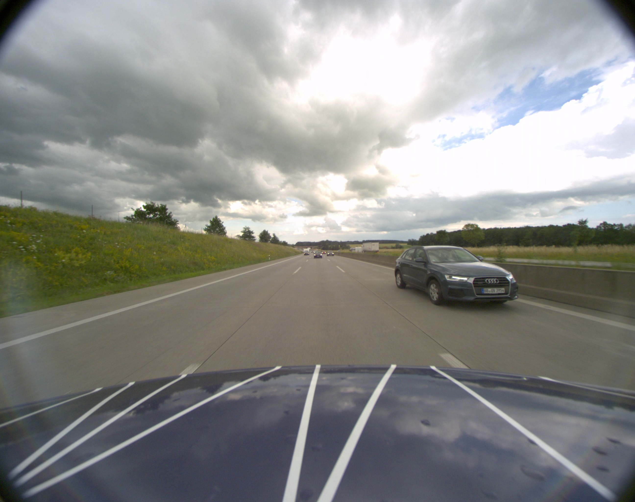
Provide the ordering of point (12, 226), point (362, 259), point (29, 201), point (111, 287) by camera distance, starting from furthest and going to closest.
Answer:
point (362, 259)
point (29, 201)
point (12, 226)
point (111, 287)

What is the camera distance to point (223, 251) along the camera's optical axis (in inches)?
1369

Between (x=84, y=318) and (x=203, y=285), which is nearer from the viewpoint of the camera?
(x=84, y=318)

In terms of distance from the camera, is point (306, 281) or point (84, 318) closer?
point (84, 318)

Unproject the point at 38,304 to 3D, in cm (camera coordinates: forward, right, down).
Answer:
(754, -948, 173)

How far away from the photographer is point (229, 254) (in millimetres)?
35527

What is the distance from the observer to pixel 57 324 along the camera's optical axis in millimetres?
5648

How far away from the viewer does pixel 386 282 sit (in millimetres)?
10838

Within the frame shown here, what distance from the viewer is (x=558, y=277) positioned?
5865 millimetres

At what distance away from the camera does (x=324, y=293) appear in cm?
856

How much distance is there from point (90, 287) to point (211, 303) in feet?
30.4

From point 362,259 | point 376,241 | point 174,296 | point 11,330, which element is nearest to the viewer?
point 11,330

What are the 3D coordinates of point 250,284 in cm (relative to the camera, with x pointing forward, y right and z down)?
(1139, -349, 160)

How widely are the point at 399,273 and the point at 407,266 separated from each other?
41cm

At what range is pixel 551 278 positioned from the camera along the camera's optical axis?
6.03 m

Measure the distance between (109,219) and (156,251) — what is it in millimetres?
6783

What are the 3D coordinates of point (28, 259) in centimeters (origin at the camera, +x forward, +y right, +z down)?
(1088, -1417, 29)

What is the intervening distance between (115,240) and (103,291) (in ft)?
36.6

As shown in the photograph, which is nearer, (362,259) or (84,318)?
(84,318)

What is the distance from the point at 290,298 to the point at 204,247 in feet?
89.3

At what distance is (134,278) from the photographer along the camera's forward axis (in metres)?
14.5

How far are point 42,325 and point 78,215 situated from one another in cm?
2015

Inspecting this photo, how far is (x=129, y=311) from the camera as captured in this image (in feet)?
22.3
